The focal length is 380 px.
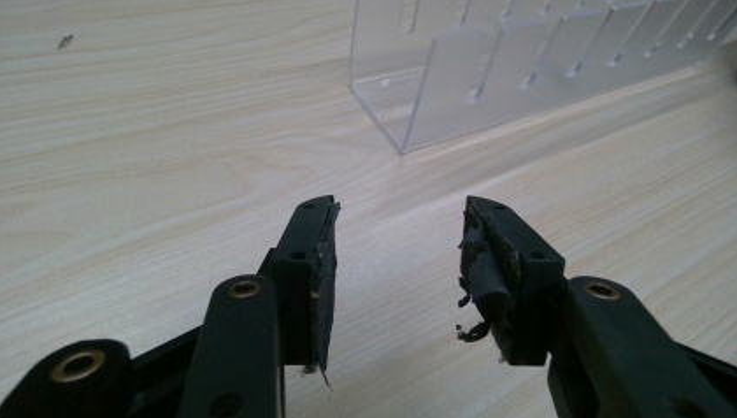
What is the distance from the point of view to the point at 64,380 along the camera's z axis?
0.05 m

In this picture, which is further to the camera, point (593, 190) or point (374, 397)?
point (593, 190)

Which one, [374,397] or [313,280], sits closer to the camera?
[313,280]

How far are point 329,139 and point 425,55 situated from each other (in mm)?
92

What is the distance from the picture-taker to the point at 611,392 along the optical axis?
5.1cm

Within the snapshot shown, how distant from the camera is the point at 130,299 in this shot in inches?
5.68

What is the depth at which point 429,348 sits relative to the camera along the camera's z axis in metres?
0.15

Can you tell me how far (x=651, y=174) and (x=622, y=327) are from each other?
0.22 meters

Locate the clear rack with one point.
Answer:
(523,69)

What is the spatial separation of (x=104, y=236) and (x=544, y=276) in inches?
6.59

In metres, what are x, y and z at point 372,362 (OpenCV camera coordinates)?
(0.002, 0.058, 0.142)

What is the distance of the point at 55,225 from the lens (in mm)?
158

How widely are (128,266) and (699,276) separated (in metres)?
0.26

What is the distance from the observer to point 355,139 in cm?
21.3

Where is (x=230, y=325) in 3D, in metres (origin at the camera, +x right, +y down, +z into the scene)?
(-0.022, 0.019, 0.061)

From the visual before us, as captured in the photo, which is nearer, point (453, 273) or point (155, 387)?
point (155, 387)

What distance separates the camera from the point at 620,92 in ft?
0.92

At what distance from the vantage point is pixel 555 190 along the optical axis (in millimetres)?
210
